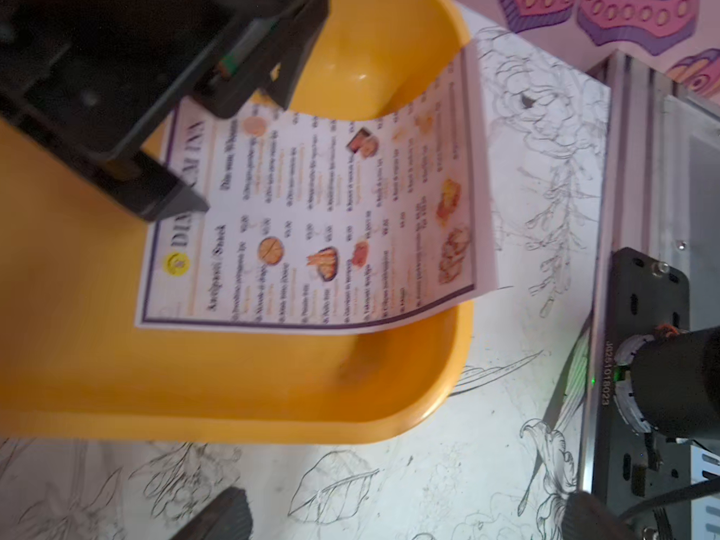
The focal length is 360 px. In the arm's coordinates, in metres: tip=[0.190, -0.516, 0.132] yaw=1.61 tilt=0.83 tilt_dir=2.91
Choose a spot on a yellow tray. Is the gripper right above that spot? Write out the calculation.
Yellow tray: pixel (31, 357)
Spot straight below the gripper: (349, 471)
Error right in the picture ~ -0.153 m
Error up in the picture ~ 0.050 m
Picture right, in the arm's axes = (cos(yaw), sin(yaw)) = (cos(1.61), sin(1.61)) = (-0.039, 0.999)
Picture up, in the arm's axes = (-sin(yaw), cos(yaw)) = (-0.999, -0.039)
Move = error right * picture right + error up * picture up = -0.153 * (-0.039, 0.999) + 0.050 * (-0.999, -0.039) = (-0.044, -0.155) m
New position = tip + move = (0.190, -0.516) + (-0.044, -0.155) = (0.146, -0.671) m
Length of the move = sqrt((-0.044)**2 + (-0.155)**2) = 0.161 m
Lined up (within 0.02 m)? 0.161 >= 0.02, so no
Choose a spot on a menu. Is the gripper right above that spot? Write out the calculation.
Menu: pixel (341, 238)
Spot straight below the gripper: (349, 471)
Error right in the picture ~ -0.013 m
Error up in the picture ~ 0.130 m
Picture right, in the arm's axes = (cos(yaw), sin(yaw)) = (cos(1.61), sin(1.61)) = (-0.039, 0.999)
Picture up, in the arm's axes = (-sin(yaw), cos(yaw)) = (-0.999, -0.039)
Move = error right * picture right + error up * picture up = -0.013 * (-0.039, 0.999) + 0.130 * (-0.999, -0.039) = (-0.129, -0.018) m
New position = tip + move = (0.190, -0.516) + (-0.129, -0.018) = (0.061, -0.534) m
Length of the move = sqrt((-0.129)**2 + (-0.018)**2) = 0.130 m
Lined up (within 0.02 m)? 0.130 >= 0.02, so no
